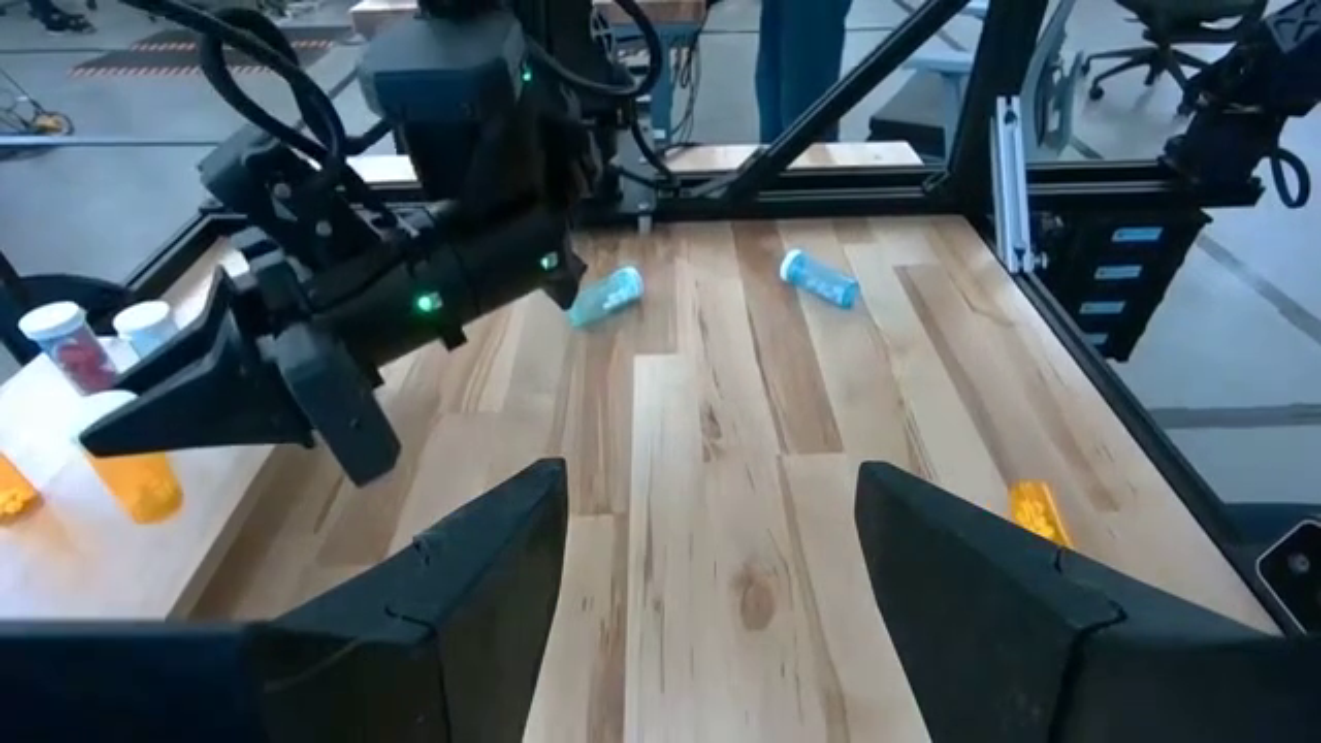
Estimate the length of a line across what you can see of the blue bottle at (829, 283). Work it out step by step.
Real size ≈ 6.6 cm
Opposite edges: (783, 260), (855, 296)
Size in pixels = √((855 - 783)² + (296 - 260)²) = 80 px
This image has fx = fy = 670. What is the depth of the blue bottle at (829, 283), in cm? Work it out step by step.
Distance = focal length · real size / size in pixels = 670 · 6.6 / 80 = 55.3 cm
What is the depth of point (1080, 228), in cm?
64.2
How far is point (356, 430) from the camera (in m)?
0.243
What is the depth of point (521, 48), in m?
0.259
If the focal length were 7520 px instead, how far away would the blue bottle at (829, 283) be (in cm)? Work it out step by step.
Distance = focal length · real size / size in pixels = 7520 · 6.6 / 80 = 620.4 cm
